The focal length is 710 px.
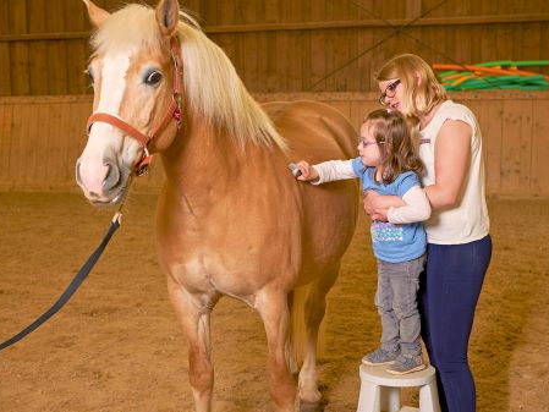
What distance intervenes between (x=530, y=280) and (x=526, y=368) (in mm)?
1665

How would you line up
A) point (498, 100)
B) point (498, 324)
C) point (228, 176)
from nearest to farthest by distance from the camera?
point (228, 176), point (498, 324), point (498, 100)

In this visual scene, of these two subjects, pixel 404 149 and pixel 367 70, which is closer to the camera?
pixel 404 149

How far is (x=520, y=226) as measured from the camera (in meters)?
6.84

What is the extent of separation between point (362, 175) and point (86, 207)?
252 inches

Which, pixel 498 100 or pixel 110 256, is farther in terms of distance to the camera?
pixel 498 100

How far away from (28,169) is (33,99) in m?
1.00

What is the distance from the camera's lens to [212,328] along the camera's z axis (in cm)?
405

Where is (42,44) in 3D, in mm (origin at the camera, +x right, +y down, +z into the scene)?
(-3902, -2711, 11933)

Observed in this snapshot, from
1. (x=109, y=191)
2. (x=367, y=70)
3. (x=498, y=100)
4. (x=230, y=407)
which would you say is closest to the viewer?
(x=109, y=191)

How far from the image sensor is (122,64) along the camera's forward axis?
190 cm

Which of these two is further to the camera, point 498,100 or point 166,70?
point 498,100

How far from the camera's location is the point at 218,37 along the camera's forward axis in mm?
11516

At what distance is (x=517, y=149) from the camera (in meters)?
8.61

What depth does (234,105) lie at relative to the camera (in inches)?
89.3

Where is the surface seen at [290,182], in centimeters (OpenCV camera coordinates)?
(5, -8, 248)

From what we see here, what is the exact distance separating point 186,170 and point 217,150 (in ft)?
0.38

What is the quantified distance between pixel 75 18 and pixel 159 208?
10.3 meters

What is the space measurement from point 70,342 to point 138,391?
32.1 inches

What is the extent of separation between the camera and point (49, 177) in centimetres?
970

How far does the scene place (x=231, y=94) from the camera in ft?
7.38

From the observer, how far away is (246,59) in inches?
449

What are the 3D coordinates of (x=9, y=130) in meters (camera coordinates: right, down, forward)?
(-3.71, -1.06, 9.94)
